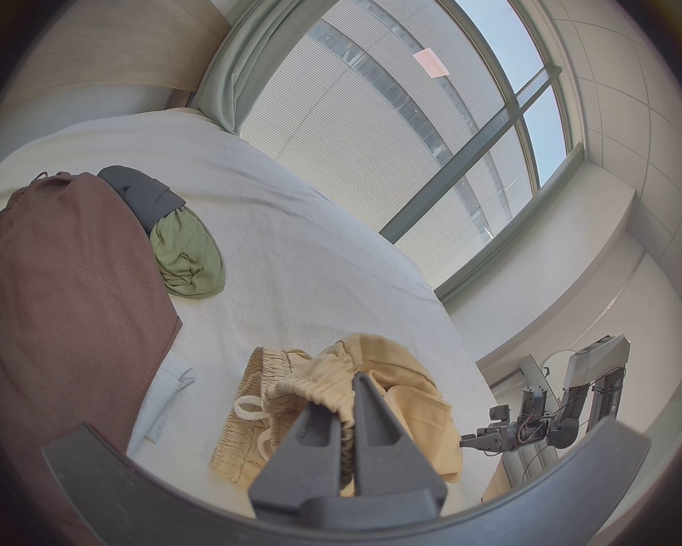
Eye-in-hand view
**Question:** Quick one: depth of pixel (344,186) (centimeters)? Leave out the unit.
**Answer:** 124.4

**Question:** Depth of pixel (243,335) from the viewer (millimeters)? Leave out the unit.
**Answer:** 221

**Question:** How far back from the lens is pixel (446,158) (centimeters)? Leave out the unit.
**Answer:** 121.9

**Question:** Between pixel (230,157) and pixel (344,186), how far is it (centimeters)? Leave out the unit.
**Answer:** 84.6

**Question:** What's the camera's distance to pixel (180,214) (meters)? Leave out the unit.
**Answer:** 0.219

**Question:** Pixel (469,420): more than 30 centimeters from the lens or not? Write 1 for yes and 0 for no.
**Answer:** 1

